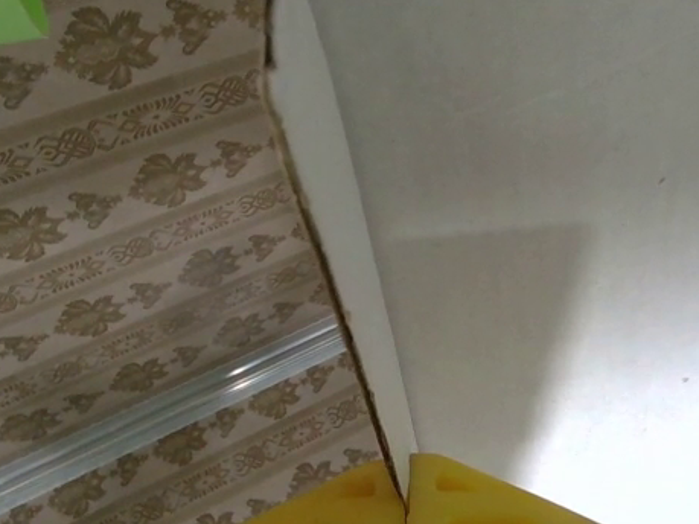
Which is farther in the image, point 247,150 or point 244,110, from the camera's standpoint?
point 247,150

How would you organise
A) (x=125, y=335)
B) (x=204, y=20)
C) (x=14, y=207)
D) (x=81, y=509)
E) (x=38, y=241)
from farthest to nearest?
(x=81, y=509), (x=125, y=335), (x=38, y=241), (x=14, y=207), (x=204, y=20)

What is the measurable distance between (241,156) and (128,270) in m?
0.174

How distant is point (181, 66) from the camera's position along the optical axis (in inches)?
19.37

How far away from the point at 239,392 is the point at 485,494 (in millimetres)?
795

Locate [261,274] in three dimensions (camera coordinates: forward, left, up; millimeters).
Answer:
(734, 106, -16)

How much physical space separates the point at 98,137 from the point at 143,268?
0.571 ft

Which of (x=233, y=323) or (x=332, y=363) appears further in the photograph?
(x=332, y=363)

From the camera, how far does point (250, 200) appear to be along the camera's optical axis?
636mm

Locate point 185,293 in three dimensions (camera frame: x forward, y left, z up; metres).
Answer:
(0.698, 0.187, -0.036)

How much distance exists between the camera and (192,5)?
458 millimetres

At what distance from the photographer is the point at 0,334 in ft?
2.040

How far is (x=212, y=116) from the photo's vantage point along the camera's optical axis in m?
0.540

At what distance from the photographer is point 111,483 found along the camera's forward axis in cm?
79.0

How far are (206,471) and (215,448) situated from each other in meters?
0.031

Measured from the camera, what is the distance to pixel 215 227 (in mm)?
642

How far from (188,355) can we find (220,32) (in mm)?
445

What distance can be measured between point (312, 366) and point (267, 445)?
0.125 metres

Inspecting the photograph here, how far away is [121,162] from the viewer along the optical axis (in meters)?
0.534

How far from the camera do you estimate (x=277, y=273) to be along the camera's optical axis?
29.41 inches

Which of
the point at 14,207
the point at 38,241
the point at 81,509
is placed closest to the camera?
the point at 14,207

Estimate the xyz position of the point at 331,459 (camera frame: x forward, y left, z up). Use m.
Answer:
(0.782, 0.023, -0.258)

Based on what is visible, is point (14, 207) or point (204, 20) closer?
point (204, 20)
